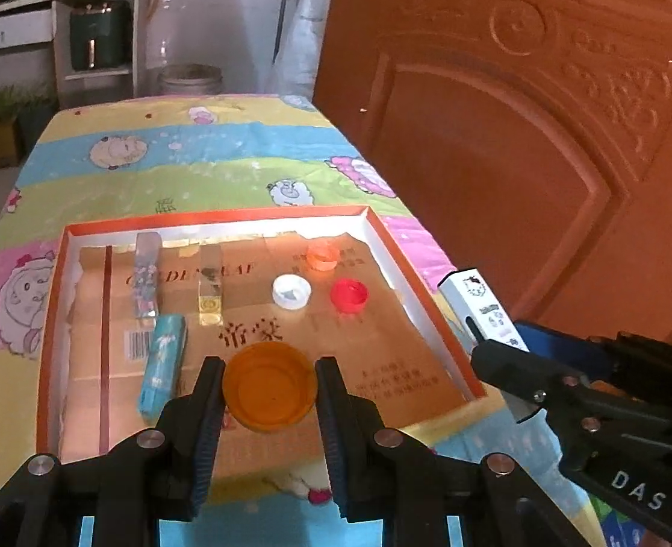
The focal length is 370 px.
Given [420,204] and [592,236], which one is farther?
[420,204]

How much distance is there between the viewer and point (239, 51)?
1.626 m

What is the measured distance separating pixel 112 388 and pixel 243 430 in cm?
9.5

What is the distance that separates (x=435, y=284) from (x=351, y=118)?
0.503 m

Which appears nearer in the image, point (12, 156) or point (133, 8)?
point (133, 8)

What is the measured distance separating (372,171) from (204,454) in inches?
19.12

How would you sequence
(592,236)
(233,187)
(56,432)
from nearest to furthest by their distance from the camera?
(56,432) → (233,187) → (592,236)

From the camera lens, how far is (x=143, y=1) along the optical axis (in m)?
0.987

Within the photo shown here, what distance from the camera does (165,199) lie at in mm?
366

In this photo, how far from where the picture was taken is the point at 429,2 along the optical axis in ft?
1.623

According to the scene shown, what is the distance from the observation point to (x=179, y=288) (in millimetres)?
286

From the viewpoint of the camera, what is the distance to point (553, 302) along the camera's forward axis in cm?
53.0

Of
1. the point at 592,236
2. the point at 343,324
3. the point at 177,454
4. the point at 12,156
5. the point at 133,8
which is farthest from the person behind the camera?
the point at 12,156

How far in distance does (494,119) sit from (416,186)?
210 millimetres

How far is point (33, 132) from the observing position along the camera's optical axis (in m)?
1.099

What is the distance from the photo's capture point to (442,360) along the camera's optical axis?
293 millimetres

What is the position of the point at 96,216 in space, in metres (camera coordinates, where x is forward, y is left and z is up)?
(0.324, 0.247, 0.060)

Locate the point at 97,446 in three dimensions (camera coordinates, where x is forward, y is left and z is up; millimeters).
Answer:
(172, 139, -107)

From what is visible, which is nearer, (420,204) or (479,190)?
(479,190)

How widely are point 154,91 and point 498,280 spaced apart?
1.465 meters

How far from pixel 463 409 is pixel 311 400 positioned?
167 millimetres

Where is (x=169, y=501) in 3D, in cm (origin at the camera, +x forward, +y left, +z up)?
(6.2, 3.3, -4.9)

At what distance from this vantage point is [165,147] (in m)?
0.447
